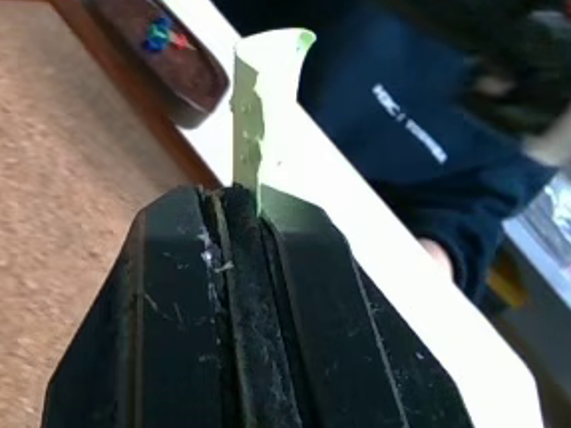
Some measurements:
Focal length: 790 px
Can you tell how far the spot at pixel 207,279 is from the camera?
=> about 2.7 inches
In the actual world, the spot at pixel 90,2 is how far from the spot at pixel 207,279?
=> about 12.6 inches
Kindly provide the distance between the spot at pixel 144,6 and the spot at pixel 307,212.
=> about 13.9 inches
In this image, which is closer: the spot at pixel 90,2 or the spot at pixel 394,327?
=> the spot at pixel 394,327
